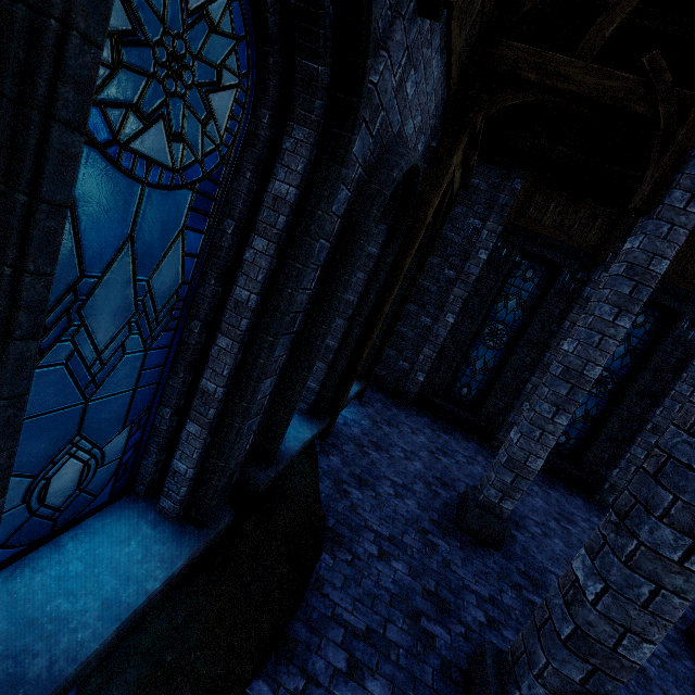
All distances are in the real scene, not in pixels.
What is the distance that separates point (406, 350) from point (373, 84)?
8.33m

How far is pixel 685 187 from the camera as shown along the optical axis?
4504 mm

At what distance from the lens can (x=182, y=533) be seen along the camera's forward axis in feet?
9.85

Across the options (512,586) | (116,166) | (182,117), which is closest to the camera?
(116,166)

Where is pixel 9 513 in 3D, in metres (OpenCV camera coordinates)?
(-1.98, 0.97, 2.04)

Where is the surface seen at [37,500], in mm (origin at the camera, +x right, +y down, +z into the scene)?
(-1946, 958, 2182)

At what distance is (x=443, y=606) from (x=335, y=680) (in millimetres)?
1779

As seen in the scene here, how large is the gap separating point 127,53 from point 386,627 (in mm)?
4956

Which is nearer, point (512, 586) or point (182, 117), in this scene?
point (182, 117)

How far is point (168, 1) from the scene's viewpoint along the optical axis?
5.16ft

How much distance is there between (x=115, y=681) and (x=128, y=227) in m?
3.01

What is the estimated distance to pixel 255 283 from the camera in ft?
8.29

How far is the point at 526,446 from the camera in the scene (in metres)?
5.41

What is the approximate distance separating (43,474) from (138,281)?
4.32ft

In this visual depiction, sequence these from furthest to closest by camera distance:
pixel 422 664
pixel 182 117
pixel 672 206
1. pixel 672 206
2. pixel 422 664
3. pixel 182 117

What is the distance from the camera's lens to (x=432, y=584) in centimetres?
448

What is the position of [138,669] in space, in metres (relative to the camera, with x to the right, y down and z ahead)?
(-1.48, 2.29, 2.47)

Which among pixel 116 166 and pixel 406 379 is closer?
pixel 116 166

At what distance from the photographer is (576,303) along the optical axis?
30.1 feet

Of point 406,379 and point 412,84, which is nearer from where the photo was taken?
point 412,84

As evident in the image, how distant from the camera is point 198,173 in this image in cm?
215

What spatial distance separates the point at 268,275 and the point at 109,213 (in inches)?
40.5

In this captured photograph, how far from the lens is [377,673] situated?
10.6 ft
